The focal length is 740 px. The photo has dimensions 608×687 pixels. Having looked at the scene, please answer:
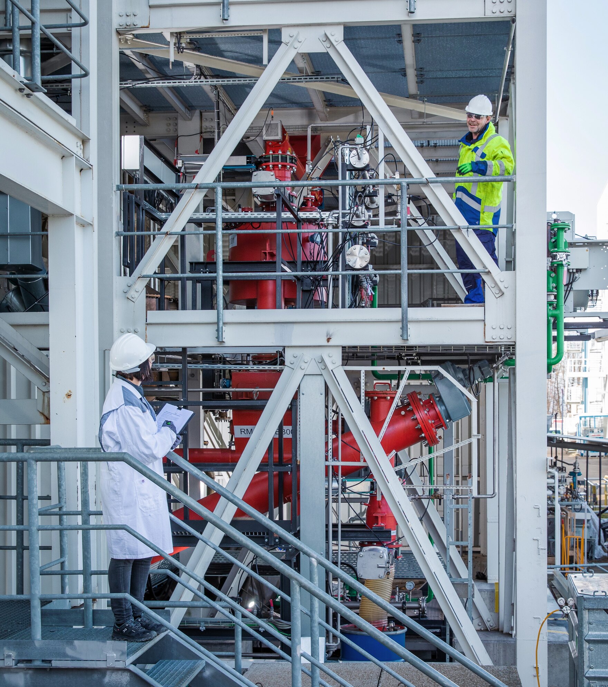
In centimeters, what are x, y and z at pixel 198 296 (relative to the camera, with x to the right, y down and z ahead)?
(-151, -67, 1059)

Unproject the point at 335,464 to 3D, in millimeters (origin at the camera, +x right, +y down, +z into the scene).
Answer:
(292, 1115, 6828)

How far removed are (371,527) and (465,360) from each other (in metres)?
2.04

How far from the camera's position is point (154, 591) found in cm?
873

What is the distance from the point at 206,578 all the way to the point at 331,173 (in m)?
6.26

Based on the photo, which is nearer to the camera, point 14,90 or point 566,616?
point 14,90

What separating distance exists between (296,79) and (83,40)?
2.45 meters

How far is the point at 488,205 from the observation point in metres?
6.60

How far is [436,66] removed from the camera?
8125 millimetres

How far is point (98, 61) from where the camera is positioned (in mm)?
6500

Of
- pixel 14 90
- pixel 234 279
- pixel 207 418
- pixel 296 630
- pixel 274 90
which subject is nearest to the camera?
pixel 296 630

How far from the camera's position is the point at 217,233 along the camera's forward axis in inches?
245

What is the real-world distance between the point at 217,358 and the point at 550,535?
8111 mm

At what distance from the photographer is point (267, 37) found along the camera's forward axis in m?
6.76

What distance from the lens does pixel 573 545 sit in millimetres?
12578

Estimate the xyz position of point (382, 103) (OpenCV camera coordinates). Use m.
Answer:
(0.68, -2.07, 6.38)

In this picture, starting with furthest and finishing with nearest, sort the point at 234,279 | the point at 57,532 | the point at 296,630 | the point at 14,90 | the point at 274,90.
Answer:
the point at 274,90 → the point at 234,279 → the point at 57,532 → the point at 14,90 → the point at 296,630

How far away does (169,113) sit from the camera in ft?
33.3

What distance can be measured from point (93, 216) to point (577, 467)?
39.4 ft

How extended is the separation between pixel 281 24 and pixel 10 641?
5201 millimetres

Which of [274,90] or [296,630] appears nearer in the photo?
[296,630]

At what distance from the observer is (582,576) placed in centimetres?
576

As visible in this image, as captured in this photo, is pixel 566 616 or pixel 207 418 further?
pixel 207 418
